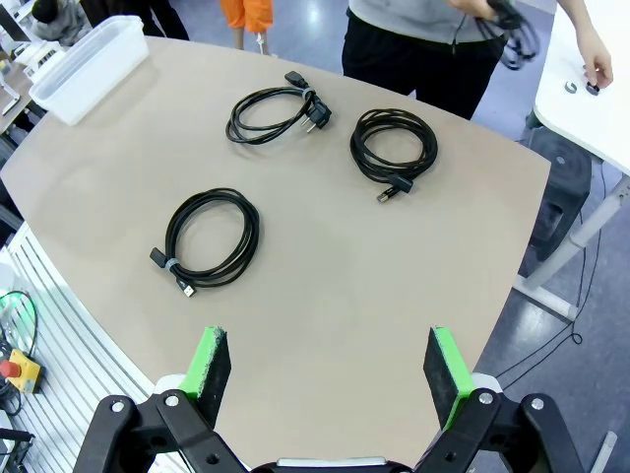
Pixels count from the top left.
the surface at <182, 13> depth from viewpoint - 272.5 centimetres
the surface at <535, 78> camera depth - 175.4 centimetres
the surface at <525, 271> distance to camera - 128.4 centimetres
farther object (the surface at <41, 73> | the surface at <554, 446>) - the surface at <41, 73>
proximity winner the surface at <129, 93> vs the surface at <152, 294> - the surface at <152, 294>
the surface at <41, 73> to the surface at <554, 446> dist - 172.4 centimetres
